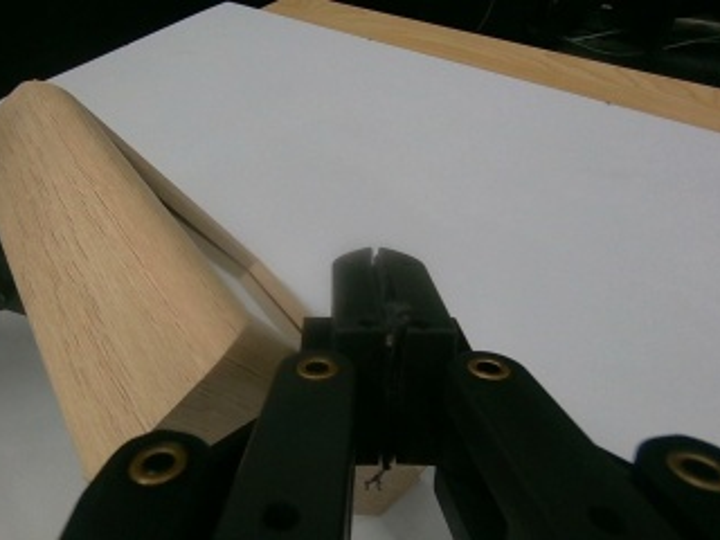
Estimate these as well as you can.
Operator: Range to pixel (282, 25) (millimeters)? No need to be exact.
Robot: 457
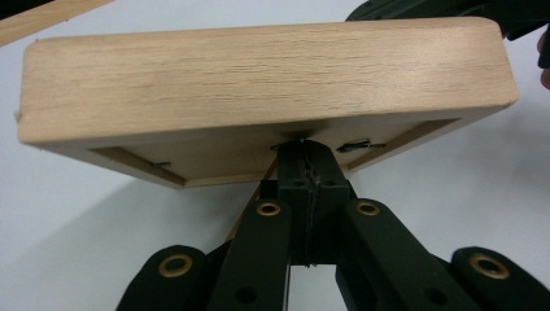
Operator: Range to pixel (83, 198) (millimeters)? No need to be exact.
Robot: 175
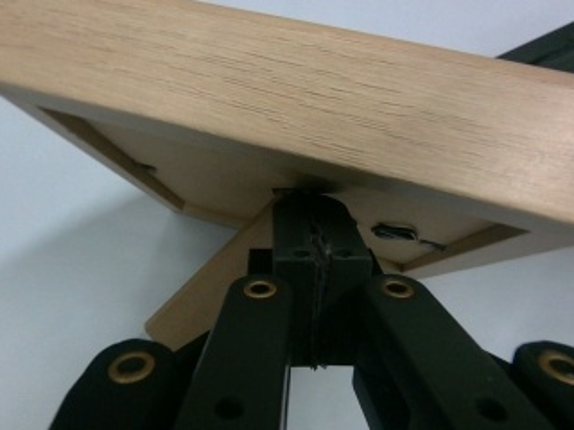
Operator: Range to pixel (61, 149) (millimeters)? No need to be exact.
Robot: 211
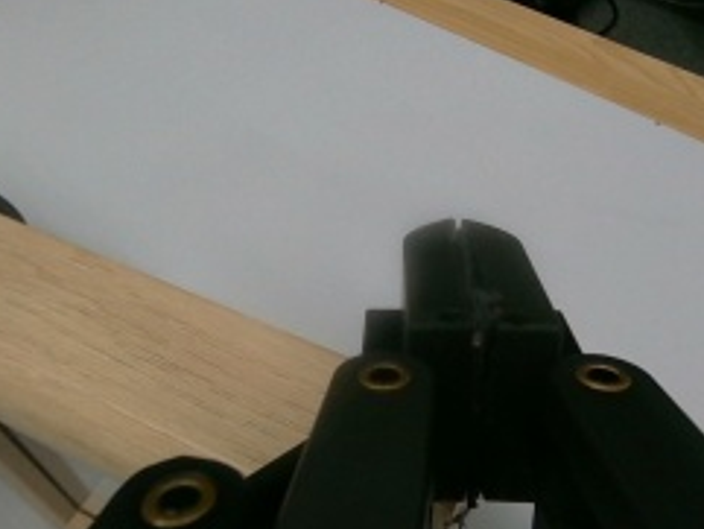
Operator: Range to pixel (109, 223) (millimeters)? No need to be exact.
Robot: 294
